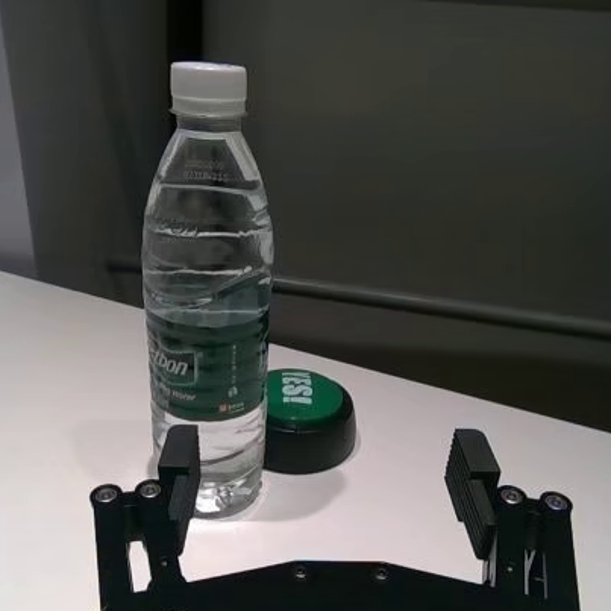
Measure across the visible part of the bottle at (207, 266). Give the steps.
Real size: about 22.3 cm
Edges: (207, 64), (207, 516)
Size in pixels = 516 - 64 = 452 px
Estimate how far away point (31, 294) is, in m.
0.583
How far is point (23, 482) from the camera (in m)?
0.350
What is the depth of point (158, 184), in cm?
26.1
